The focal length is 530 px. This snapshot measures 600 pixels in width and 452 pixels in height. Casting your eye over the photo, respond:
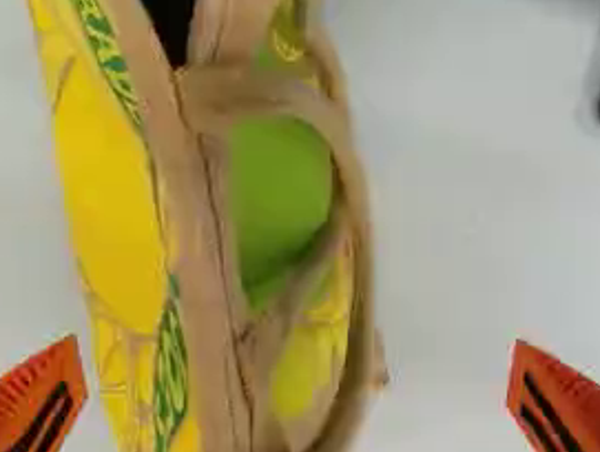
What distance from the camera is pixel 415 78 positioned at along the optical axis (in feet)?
1.509

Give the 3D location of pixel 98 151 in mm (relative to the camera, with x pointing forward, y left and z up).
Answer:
(317, 120, 44)

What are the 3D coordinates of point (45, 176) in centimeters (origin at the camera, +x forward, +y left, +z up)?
(43.5, 20.9, 4.0)

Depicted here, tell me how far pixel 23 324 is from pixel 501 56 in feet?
1.539

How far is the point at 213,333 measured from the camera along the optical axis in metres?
0.165

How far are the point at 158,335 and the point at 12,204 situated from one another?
219mm

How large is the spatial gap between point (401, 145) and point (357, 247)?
121mm

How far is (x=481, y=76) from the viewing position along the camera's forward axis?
0.466 m

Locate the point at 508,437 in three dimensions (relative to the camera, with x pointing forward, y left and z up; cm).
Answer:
(50.6, -20.0, -20.4)

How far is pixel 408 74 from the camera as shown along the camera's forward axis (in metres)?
0.459

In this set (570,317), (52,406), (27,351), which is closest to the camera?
(52,406)

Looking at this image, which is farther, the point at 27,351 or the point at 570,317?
the point at 570,317

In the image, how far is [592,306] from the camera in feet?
1.641

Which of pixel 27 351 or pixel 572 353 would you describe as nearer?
pixel 27 351

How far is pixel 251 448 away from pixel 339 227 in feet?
0.704

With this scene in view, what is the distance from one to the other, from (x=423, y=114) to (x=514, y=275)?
17.0cm

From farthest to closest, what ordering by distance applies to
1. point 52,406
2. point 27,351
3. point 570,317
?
point 570,317 → point 27,351 → point 52,406

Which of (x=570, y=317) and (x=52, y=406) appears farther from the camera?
(x=570, y=317)

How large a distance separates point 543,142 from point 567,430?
15.25 inches

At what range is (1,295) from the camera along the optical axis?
441 millimetres

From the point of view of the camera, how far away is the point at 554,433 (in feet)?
0.491

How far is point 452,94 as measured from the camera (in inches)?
18.30

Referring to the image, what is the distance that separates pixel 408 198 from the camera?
1.544 feet
